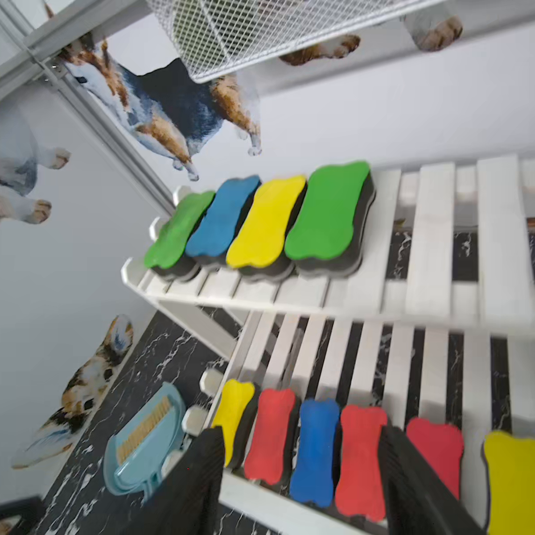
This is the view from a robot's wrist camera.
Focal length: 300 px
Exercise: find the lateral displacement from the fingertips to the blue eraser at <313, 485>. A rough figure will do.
right 7 millimeters
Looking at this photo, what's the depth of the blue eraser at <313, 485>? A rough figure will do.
roughly 226 millimeters
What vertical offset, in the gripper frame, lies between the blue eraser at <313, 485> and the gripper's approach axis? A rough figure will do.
down 149 millimeters
